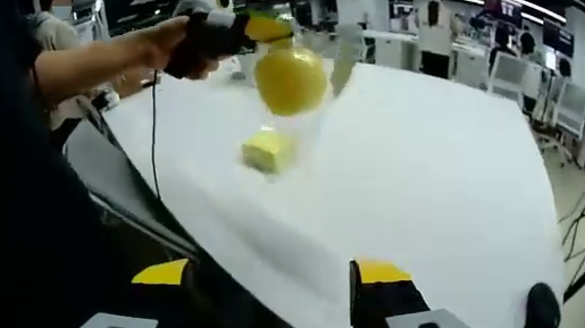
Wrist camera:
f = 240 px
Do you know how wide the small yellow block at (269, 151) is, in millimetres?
102 millimetres

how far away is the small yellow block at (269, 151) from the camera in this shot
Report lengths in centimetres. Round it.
42 centimetres

